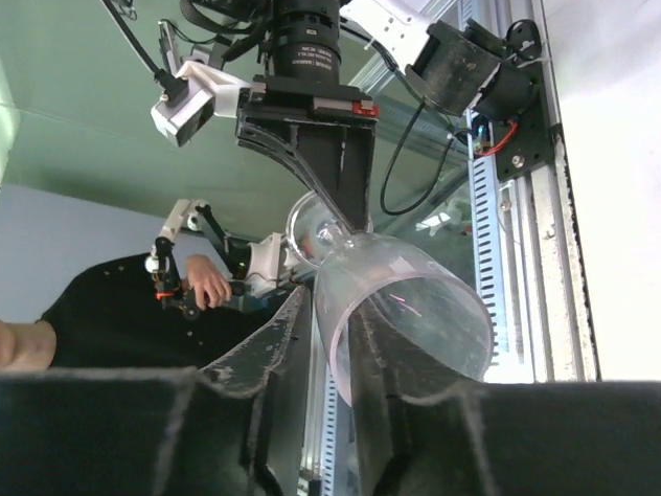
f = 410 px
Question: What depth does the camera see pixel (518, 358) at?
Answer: about 42.8 cm

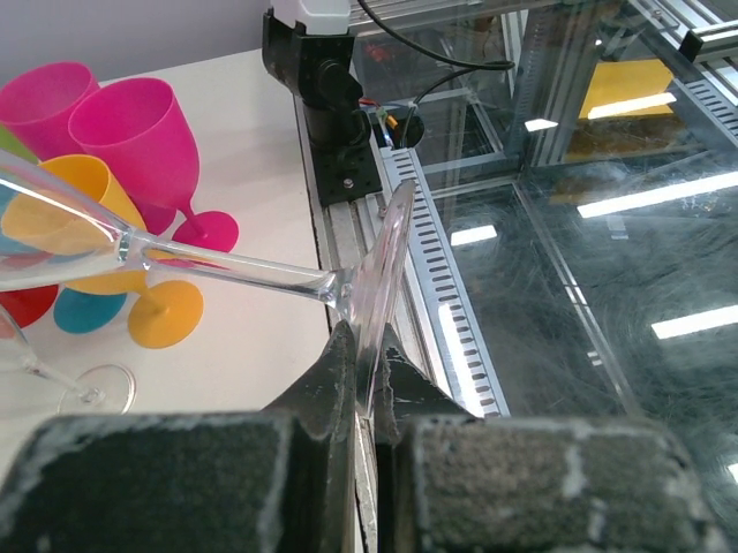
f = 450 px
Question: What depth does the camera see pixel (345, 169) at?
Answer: about 50.6 cm

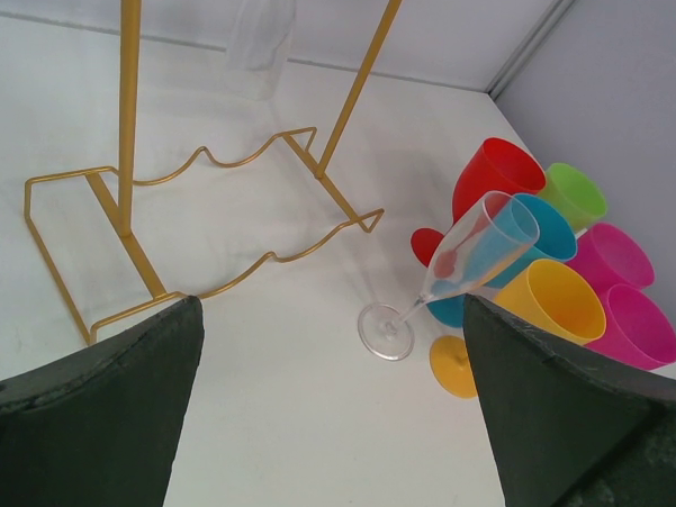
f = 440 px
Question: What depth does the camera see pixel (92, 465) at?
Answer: about 8.2 cm

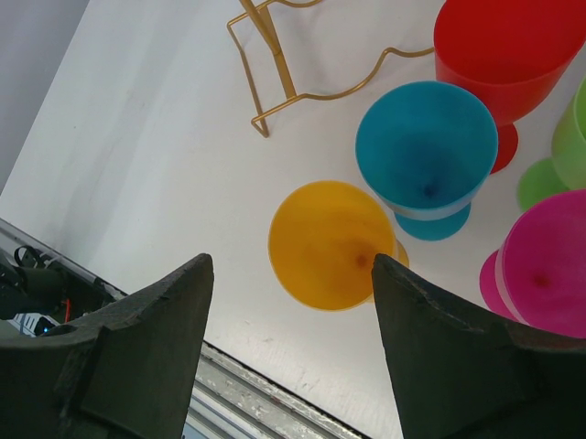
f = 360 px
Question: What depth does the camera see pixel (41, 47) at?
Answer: about 66.9 cm

